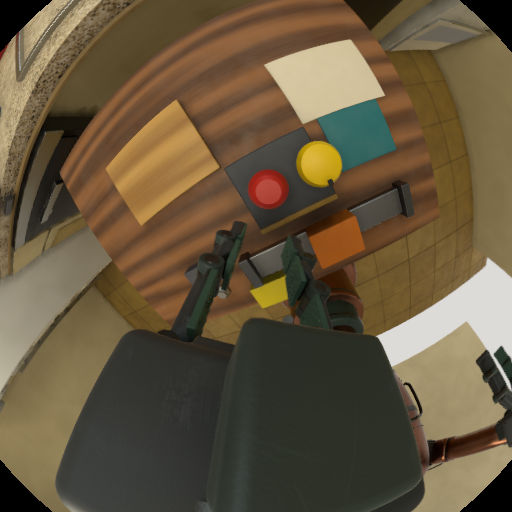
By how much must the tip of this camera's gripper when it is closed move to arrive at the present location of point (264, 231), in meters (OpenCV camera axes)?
(0.003, -0.024, 0.058)

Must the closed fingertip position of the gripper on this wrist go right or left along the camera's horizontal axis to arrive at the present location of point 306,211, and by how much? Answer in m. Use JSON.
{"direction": "right", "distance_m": 0.050}

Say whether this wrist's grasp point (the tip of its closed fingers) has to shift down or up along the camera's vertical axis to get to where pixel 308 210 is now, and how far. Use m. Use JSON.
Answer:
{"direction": "up", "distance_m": 0.046}

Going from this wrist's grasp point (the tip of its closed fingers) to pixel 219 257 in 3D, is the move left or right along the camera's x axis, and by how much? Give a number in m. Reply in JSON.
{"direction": "left", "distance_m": 0.029}

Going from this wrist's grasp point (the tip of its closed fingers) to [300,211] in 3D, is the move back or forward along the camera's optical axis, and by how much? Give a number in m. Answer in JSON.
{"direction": "forward", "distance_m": 0.044}

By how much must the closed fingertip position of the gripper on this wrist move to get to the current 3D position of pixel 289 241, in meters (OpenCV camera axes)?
(0.023, -0.008, 0.006)

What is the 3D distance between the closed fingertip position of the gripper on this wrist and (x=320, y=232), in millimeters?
93

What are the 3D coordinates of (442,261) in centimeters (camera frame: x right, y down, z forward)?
(165.0, 4.9, 118.8)

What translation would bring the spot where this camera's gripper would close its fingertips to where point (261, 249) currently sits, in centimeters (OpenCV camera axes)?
(0.1, -0.4, 12.0)

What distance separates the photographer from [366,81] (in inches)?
6.34

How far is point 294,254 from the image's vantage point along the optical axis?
159 millimetres

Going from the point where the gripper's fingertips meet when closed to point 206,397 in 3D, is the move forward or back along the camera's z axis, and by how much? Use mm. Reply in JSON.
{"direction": "back", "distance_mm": 137}

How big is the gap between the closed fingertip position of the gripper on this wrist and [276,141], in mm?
117

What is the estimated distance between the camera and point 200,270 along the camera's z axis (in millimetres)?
111

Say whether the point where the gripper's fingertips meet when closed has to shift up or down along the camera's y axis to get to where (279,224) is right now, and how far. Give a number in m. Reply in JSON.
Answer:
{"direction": "up", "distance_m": 0.031}

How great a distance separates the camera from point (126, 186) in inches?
9.65

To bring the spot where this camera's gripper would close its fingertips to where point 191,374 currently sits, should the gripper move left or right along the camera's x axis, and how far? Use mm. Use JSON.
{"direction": "left", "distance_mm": 22}

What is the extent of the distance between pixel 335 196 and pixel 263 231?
0.094 meters
